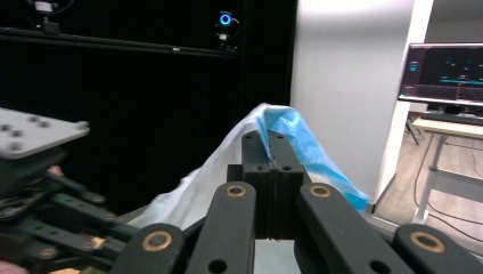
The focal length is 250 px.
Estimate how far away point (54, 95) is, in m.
0.970
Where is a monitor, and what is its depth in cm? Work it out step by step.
Location: (441, 82)
Edges: (440, 43), (440, 107)
Apparent size = 107 − 43 = 64 px
Real size ≈ 38.0 cm
Depth = focal length × real size ÷ apparent size = 250 × 38.0 ÷ 64 = 148.4 cm
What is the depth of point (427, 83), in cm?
151.0
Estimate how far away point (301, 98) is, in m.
1.948
